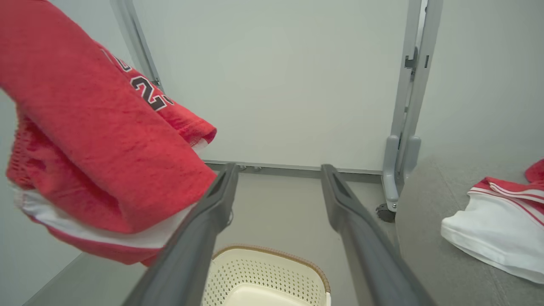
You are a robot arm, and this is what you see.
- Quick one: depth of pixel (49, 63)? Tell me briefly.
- It's 4.5in away.
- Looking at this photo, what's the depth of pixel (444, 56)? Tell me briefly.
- Its depth is about 23.1in.
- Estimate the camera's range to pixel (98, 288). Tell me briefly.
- The camera is 25.6in from pixel (98, 288).
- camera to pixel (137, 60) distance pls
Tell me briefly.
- About 33.0in.
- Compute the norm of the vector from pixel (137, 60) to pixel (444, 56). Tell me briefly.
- I'd say 42.6in.
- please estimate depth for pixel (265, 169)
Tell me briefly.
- Roughly 42.8in from the viewpoint.
